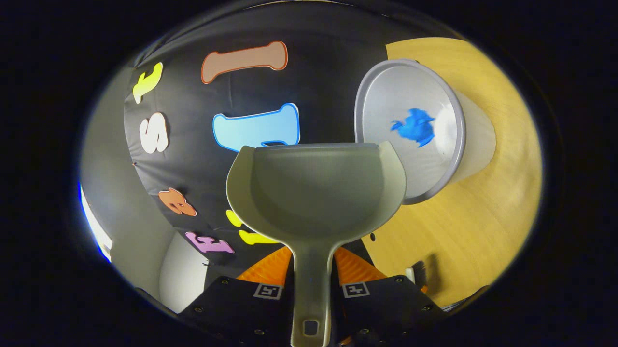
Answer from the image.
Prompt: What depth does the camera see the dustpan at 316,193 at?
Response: Approximately 153 millimeters

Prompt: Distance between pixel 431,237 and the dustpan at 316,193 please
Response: Approximately 448 millimeters

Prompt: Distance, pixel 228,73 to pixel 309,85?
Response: Approximately 284 millimeters

